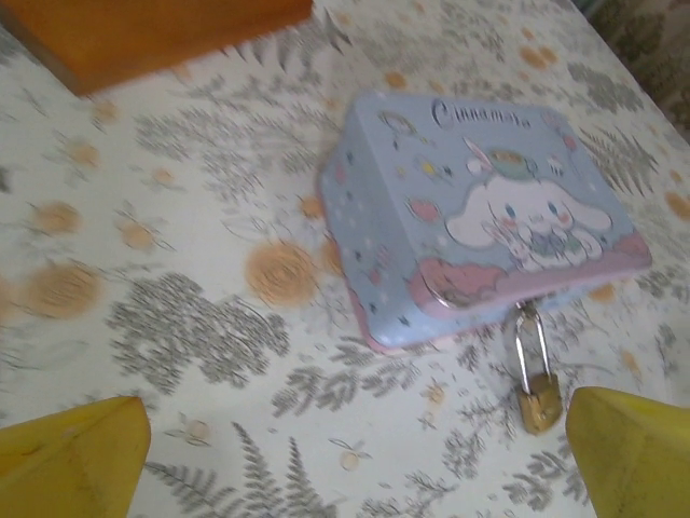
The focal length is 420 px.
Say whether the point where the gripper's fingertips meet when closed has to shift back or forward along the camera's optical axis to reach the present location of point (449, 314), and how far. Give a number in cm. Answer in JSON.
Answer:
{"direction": "forward", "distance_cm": 8.9}

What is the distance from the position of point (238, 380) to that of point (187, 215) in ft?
0.318

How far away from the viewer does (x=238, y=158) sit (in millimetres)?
268

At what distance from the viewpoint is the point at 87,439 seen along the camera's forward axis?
2.97 inches

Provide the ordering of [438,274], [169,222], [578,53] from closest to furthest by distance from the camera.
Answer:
[438,274]
[169,222]
[578,53]

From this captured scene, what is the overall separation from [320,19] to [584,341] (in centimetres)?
34.7

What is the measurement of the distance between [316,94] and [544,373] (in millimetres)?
255

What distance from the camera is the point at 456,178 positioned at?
0.719 ft

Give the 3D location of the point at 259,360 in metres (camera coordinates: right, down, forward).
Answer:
(-0.045, 0.051, 0.212)

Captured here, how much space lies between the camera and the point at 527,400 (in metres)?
0.239

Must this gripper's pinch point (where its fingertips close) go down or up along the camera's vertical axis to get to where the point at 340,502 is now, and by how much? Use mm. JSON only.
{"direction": "down", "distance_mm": 79}

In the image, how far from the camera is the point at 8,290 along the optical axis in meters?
0.185

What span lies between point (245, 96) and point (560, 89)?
1.269ft

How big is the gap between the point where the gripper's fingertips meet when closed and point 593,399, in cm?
4.9

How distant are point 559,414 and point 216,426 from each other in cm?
19.5

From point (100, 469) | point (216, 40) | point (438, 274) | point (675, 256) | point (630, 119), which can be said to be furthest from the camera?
point (630, 119)

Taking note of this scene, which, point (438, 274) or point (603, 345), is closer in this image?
point (438, 274)

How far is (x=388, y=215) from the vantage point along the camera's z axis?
0.199 metres

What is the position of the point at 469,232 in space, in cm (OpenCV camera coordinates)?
(5.9, -1.3, 20.4)

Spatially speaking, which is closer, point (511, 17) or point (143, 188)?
point (143, 188)

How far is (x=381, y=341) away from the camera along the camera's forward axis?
231mm

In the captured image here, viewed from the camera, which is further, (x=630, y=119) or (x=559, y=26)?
(x=559, y=26)

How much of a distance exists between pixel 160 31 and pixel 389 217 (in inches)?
8.18

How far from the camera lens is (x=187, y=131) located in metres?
0.263

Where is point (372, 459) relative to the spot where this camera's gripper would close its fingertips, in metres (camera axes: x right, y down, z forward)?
(0.010, 0.065, 0.115)

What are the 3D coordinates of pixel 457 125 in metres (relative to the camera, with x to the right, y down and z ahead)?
(0.063, -0.077, 0.241)

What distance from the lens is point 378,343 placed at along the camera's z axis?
234 millimetres
